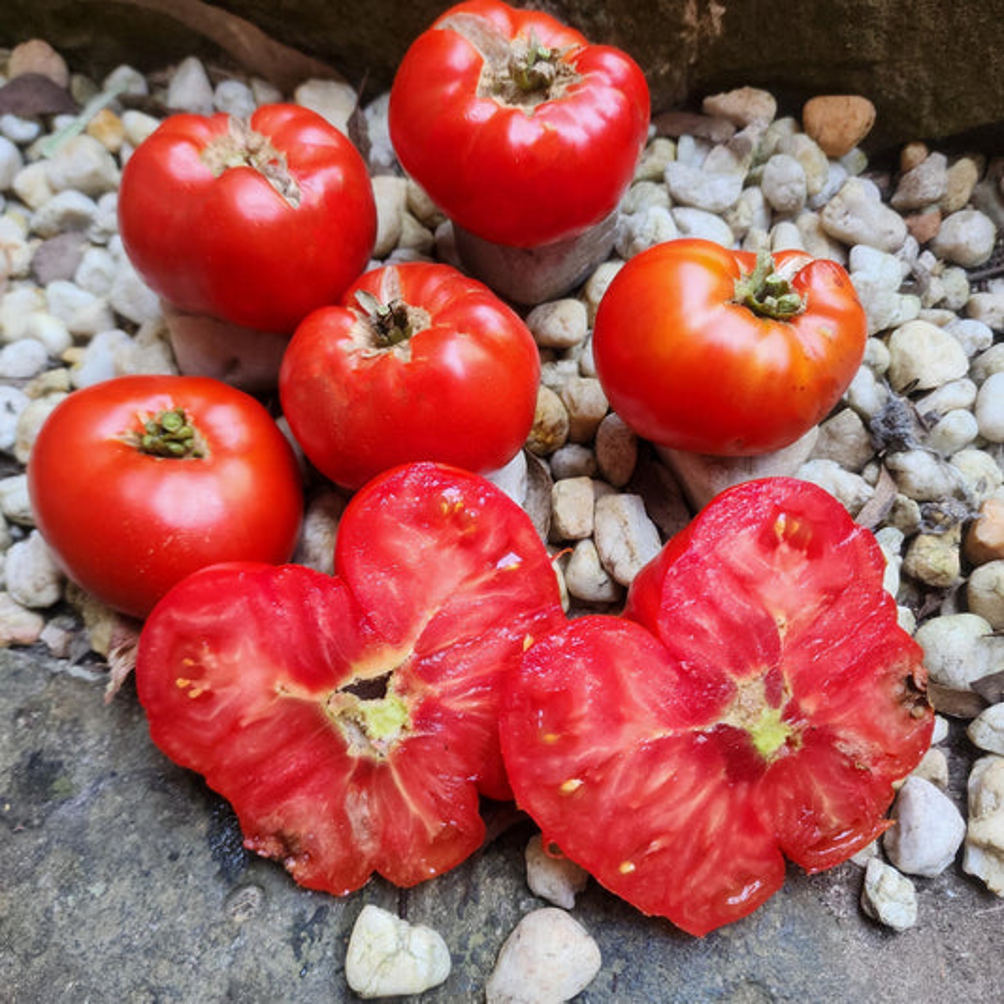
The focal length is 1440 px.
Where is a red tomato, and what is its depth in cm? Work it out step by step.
Position in the image: (724, 712)
Edge pixels: (581, 863), (874, 543)
Apparent span = sqrt((874 - 581)^2 + (863 - 543)^2) = 434 px
Real span ≈ 10.8 cm
Distance from the camera = focal length * real span / apparent span = 1440 * 10.8 / 434 = 35.8 cm
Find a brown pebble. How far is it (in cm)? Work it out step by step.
Position in the image: (839, 121)
Edge pixels: (803, 125), (874, 117)
Apparent span = sqrt((874 - 803)^2 + (125 - 117)^2) = 71 px
Real span ≈ 2.3 cm
Distance from the camera = focal length * real span / apparent span = 1440 * 2.3 / 71 = 46.6 cm
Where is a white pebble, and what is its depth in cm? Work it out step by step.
Position in the image: (394, 955)
Edge pixels: (349, 948), (451, 965)
Apparent span = sqrt((451 - 349)^2 + (965 - 948)^2) = 103 px
Real span ≈ 2.5 cm
Distance from the camera = focal length * real span / apparent span = 1440 * 2.5 / 103 = 35.0 cm
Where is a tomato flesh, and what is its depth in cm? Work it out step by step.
Position in the image: (358, 679)
Edge pixels: (238, 814), (513, 505)
Apparent span = sqrt((513 - 238)^2 + (814 - 505)^2) = 414 px
Real span ≈ 10.4 cm
Distance from the camera = focal length * real span / apparent span = 1440 * 10.4 / 414 = 36.2 cm
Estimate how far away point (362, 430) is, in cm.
38.3
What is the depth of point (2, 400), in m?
0.44
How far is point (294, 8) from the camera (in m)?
0.48
